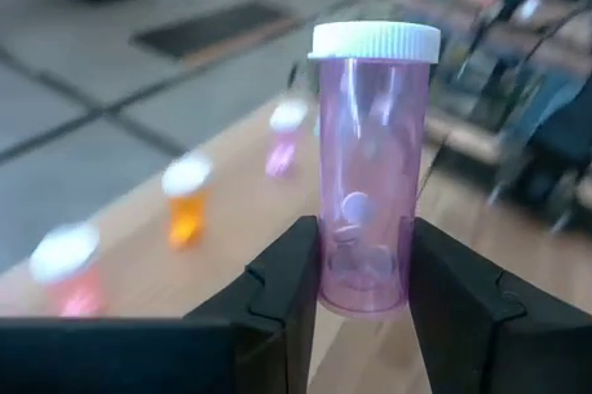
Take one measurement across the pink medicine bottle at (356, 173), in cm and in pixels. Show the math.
Physical size ≈ 6.4 cm
Edges: (339, 310), (377, 21)
Size in the image = √((377 - 339)² + (310 - 21)²) = 291 px
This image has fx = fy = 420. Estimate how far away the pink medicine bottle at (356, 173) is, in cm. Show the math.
Distance = focal length · physical size / size in the image = 420 · 6.4 / 291 = 9.2 cm
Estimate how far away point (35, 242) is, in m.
1.39
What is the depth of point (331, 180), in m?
0.10
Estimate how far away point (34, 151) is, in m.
1.70
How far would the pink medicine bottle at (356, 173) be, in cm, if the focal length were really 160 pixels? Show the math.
Distance = focal length · physical size / size in the image = 160 · 6.4 / 291 = 3.5 cm
